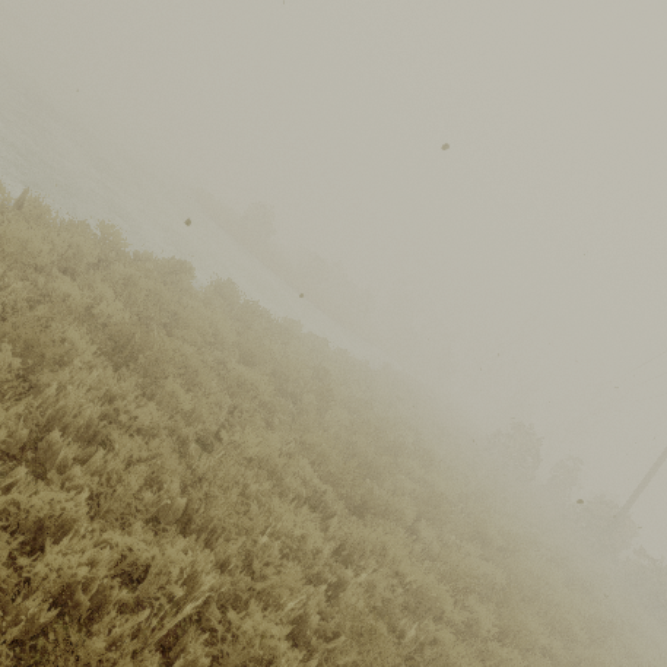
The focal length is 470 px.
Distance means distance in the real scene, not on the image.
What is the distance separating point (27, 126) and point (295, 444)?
13.6 metres

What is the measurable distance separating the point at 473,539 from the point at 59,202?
11701mm

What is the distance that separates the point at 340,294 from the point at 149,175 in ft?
78.5

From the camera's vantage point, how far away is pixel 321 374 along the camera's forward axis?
40.4 feet

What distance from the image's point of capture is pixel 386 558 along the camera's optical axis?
5.66 meters

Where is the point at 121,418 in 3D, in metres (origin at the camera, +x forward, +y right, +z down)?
(4.33, -2.01, 0.80)

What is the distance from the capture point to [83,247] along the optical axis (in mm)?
6934

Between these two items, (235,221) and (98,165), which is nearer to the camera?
(98,165)

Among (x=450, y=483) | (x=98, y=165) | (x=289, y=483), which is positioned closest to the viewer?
(x=289, y=483)

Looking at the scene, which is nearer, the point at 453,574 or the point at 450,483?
the point at 453,574

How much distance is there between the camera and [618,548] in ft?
70.5

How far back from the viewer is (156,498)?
401 cm

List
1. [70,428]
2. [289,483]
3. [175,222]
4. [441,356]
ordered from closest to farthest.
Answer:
[70,428] < [289,483] < [175,222] < [441,356]

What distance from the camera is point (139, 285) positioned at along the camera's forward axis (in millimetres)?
6766

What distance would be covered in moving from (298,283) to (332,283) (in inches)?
490

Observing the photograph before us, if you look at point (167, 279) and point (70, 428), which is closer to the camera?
point (70, 428)

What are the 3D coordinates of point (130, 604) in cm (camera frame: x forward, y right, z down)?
(325, -146, 194)

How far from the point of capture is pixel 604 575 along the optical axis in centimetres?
1597

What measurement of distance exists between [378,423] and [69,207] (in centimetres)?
869

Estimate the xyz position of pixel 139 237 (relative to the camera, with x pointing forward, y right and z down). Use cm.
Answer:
(1272, -540, -267)

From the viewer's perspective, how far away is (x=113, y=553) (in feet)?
9.94

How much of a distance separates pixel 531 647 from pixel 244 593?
517cm

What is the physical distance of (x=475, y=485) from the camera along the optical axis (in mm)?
14382
